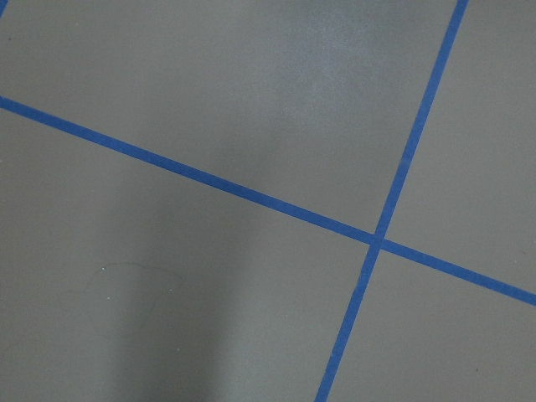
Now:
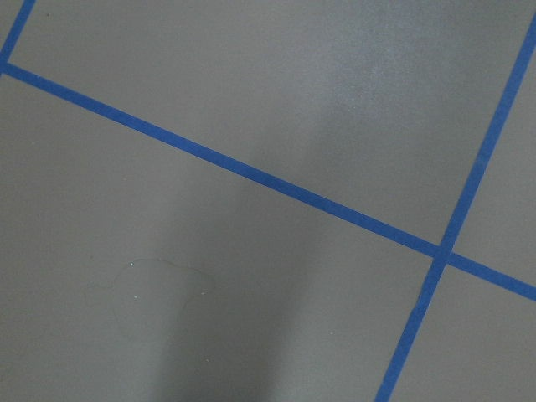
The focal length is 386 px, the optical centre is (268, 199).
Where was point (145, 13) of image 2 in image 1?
[104, 37]
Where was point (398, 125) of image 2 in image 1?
[336, 133]
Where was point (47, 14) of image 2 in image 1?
[8, 38]
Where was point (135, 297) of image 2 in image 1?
[109, 298]
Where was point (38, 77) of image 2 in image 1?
[4, 98]
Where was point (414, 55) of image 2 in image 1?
[347, 72]
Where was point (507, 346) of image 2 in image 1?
[433, 315]
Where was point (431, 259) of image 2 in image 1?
[367, 246]
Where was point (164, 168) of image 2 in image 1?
[130, 179]
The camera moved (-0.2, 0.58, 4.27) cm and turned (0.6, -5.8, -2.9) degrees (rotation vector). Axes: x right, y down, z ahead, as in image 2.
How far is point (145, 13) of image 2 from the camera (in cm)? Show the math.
In image 1: (104, 37)
Lens distortion: small
With the camera's turn undone = (104, 37) rotated by (-0.6, 5.8, 2.9) degrees = (157, 41)
Shift in y = 41 - 13 = 28 px
Pixels from centre = 41 - 199 = -158 px
Depth = (focal length * move down - pixels from centre * move ahead) / shift = (386 * 0.58 - (-158) * 4.27) / 28 = (223.88 - (-674.66)) / 28 = 898.54 / 28 = 32.1 cm
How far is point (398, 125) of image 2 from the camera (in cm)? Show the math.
In image 1: (336, 133)
Lens distortion: small
With the camera's turn undone = (336, 133) rotated by (-0.6, 5.8, 2.9) degrees = (380, 140)
Shift in x = 380 - 398 = -18 px
Pixels from centre = 380 - 268 = 112 px
Depth = (focal length * move right - pixels from centre * move ahead) / shift = (386 * (-0.2) - 112 * 4.27) / (-18) = (-77.2 - 478.24) / (-18) = -555.44 / (-18) = 30.9 cm
